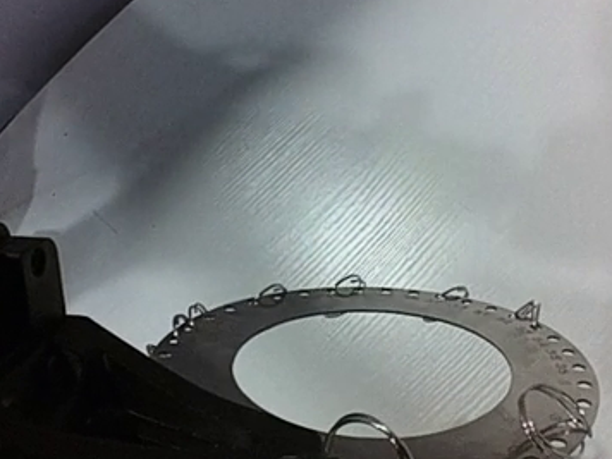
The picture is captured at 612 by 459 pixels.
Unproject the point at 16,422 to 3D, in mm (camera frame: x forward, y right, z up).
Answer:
(100, -55, -38)

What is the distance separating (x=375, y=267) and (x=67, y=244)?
27.5 centimetres

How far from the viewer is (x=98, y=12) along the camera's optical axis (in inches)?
25.30

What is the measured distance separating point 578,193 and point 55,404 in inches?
13.39

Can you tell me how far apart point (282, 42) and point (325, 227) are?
0.184 m

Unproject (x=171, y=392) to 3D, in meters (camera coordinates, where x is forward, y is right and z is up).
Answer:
(0.135, -0.032, -0.039)

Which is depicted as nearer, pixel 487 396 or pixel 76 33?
pixel 487 396

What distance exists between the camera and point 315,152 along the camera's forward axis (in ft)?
1.449

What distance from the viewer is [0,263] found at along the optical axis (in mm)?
134

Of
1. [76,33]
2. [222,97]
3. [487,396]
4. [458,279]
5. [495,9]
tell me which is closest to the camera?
[487,396]

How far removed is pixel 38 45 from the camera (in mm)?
618

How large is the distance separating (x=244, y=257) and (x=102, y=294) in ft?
0.427

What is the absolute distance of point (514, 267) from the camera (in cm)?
35.9

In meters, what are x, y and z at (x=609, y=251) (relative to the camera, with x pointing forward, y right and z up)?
(0.340, 0.192, -0.017)

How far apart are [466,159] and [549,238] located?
0.081 meters

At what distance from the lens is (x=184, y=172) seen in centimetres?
47.7

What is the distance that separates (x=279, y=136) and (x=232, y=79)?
8.1cm

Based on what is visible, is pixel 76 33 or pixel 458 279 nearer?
pixel 458 279

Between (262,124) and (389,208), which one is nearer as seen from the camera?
(389,208)

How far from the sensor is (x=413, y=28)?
1.492ft

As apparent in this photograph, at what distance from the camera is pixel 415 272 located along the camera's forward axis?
1.248ft

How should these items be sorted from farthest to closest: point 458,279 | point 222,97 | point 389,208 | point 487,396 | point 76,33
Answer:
point 76,33 > point 222,97 > point 389,208 > point 458,279 > point 487,396

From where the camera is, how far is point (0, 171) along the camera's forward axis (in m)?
0.566
